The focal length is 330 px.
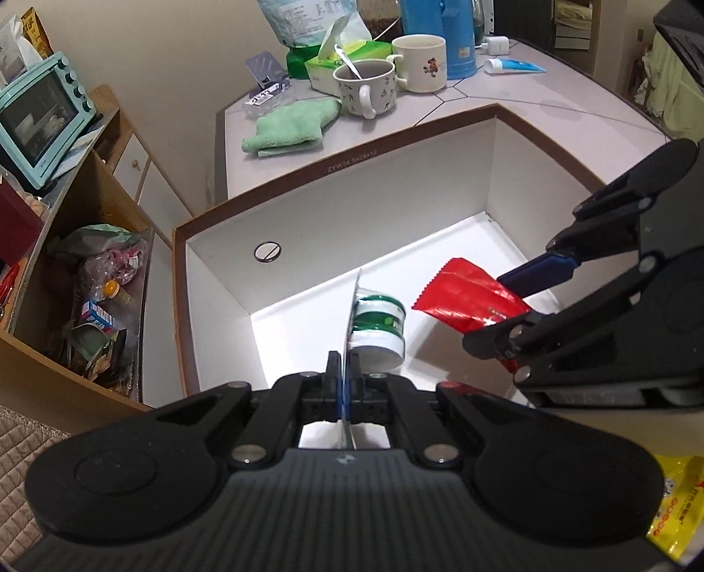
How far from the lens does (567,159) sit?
6.24 inches

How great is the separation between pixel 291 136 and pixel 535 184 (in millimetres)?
303

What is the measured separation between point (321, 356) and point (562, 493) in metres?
0.213

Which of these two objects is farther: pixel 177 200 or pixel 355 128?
pixel 177 200

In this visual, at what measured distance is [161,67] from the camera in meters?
0.771

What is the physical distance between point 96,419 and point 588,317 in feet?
2.689

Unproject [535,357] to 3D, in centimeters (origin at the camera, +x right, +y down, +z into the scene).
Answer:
(7.1, 2.9, 10.5)

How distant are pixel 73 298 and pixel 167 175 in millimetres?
616

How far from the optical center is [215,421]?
7.0 centimetres

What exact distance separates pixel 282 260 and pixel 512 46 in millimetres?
748

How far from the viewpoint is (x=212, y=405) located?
0.082 m

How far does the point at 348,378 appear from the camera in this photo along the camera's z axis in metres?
0.116

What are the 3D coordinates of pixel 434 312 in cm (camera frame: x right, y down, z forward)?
(4.7, 1.7, 16.8)

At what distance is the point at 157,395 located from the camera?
656mm

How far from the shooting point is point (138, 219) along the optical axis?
0.852m

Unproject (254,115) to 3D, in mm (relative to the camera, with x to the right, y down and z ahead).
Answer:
(-152, -274, 483)

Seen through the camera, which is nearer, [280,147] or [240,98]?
[280,147]

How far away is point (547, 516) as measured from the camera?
36 mm

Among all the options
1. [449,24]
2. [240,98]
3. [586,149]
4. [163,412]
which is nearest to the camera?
[163,412]

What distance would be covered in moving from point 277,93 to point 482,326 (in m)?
0.501

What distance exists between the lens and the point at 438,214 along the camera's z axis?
0.266m

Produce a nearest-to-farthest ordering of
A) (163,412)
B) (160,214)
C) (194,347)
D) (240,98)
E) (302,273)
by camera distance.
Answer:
1. (163,412)
2. (194,347)
3. (302,273)
4. (240,98)
5. (160,214)

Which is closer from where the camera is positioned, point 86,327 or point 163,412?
point 163,412
